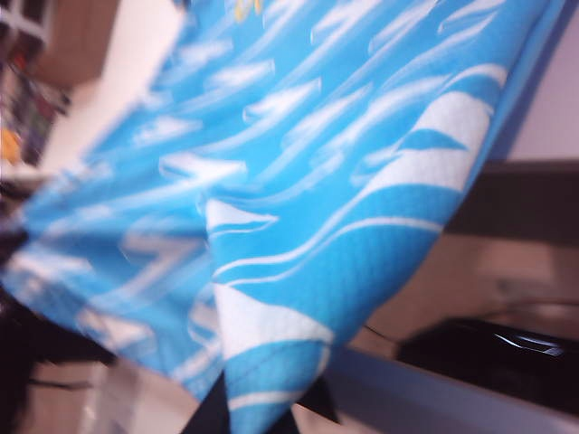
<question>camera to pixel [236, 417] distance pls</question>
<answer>Somewhere near 7.9 cm.</answer>
